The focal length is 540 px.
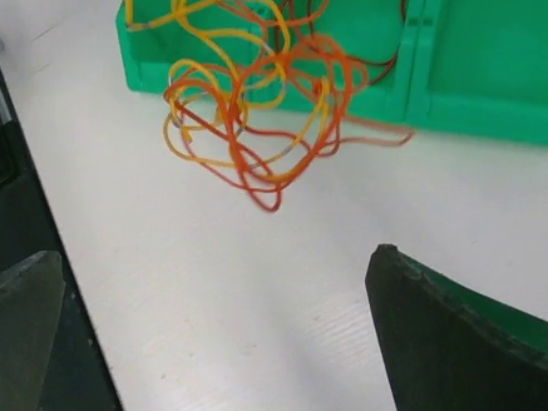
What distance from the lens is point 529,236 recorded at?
0.405m

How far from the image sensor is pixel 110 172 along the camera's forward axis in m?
0.492

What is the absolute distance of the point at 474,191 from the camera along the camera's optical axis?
0.421 m

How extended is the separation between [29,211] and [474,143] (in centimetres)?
39.9

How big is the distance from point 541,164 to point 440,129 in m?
0.079

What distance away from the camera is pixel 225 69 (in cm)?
45.8

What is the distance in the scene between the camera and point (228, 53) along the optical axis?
1.623ft

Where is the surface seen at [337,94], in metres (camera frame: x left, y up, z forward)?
(-0.048, 0.086, 0.427)

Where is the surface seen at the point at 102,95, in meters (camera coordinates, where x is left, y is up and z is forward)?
(0.170, 0.108, 0.518)

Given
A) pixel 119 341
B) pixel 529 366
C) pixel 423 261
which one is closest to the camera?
pixel 529 366

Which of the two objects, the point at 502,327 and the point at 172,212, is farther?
the point at 172,212

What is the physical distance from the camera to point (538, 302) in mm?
392

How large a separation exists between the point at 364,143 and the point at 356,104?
4.0cm

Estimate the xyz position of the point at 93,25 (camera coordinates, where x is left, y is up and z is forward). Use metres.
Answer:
(0.189, 0.188, 0.544)

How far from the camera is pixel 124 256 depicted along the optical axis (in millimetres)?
467

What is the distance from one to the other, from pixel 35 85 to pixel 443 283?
0.528 metres

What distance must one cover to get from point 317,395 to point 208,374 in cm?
8.6

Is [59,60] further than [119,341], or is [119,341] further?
[59,60]

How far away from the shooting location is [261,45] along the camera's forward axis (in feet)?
1.396

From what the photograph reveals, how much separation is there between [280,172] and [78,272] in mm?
201

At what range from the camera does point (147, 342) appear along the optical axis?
1.449 feet

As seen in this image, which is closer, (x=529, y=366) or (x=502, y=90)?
(x=529, y=366)

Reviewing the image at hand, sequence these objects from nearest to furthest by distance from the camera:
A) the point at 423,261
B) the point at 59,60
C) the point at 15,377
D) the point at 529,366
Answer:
the point at 529,366 → the point at 15,377 → the point at 423,261 → the point at 59,60
